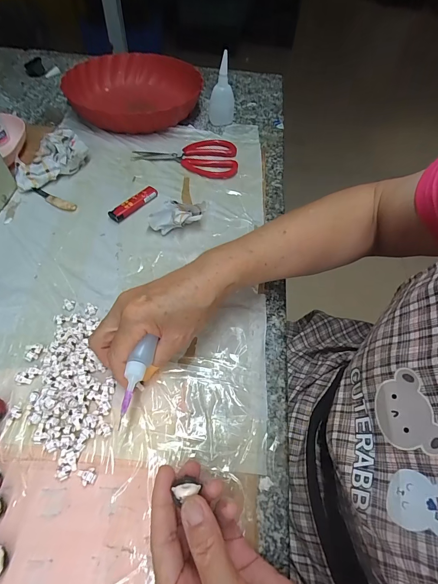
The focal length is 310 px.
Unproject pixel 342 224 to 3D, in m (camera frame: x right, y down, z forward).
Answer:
(0.125, -0.068, 0.321)

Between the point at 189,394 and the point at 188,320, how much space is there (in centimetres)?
7.8

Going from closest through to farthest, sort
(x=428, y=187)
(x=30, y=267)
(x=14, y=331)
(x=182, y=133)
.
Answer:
(x=428, y=187) < (x=14, y=331) < (x=30, y=267) < (x=182, y=133)

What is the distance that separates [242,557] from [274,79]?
0.863m

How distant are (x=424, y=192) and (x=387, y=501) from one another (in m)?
0.244

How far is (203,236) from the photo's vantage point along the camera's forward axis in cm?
41.1

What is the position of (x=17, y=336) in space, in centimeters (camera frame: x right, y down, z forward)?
(-21.0, 4.6, 31.8)

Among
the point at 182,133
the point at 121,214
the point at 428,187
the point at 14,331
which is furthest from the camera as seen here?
the point at 182,133

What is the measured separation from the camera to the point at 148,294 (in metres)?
0.259

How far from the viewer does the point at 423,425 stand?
0.192m

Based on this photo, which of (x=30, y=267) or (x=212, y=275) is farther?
(x=30, y=267)

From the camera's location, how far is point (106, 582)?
0.211 meters

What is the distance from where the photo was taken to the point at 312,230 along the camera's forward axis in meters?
0.316

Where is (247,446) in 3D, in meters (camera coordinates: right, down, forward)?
(0.025, 0.137, 0.270)

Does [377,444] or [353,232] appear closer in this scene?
[377,444]

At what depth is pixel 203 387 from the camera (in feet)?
0.976

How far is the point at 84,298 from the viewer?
0.346 meters

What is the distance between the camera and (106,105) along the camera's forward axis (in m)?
0.666

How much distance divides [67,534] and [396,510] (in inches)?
9.10

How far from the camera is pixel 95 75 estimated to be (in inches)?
25.26

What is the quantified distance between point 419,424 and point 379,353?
5.4cm

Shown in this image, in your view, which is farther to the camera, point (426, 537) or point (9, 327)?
point (9, 327)

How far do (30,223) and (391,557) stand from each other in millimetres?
491
